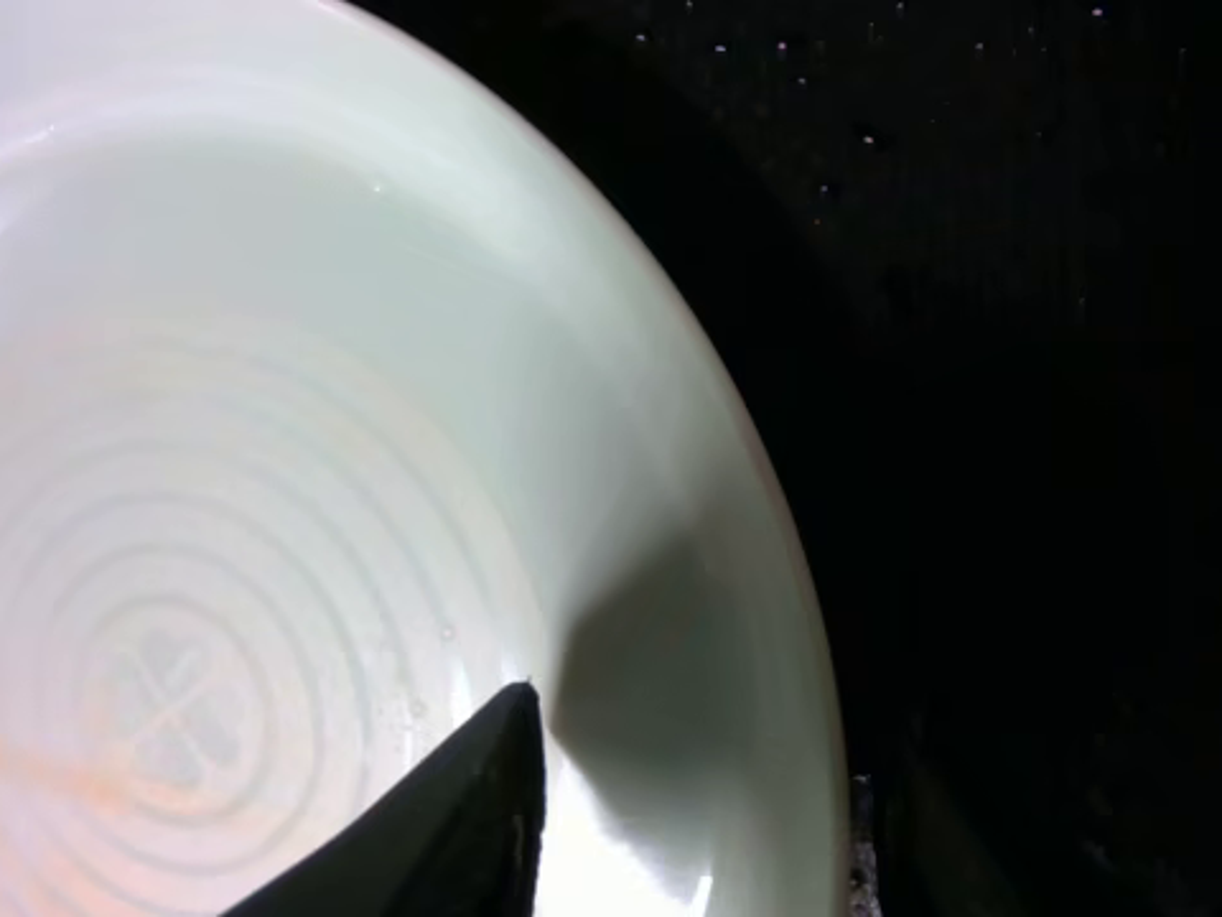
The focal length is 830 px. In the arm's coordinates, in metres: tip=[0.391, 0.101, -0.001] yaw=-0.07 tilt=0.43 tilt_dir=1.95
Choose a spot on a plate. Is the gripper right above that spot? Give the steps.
Plate: at (273, 459)
Spot straight below the gripper: (696, 759)
Error right in the picture ≈ -0.055 m
Error up in the picture ≈ 0.033 m
Picture right, in the arm's axes = (cos(yaw), sin(yaw)) = (cos(-0.07), sin(-0.07)) = (0.998, -0.070)
Picture up, in the arm's axes = (-sin(yaw), cos(yaw)) = (0.070, 0.998)
Move = error right * picture right + error up * picture up = -0.055 * (0.998, -0.070) + 0.033 * (0.070, 0.998) = (-0.053, 0.037) m
New position = tip + move = (0.391, 0.101) + (-0.053, 0.037) = (0.338, 0.138) m
Length of the move = sqrt((-0.053)^2 + 0.037^2) = 0.065 m
Lined up (within 0.02 m)? 0.065 >= 0.02, so no
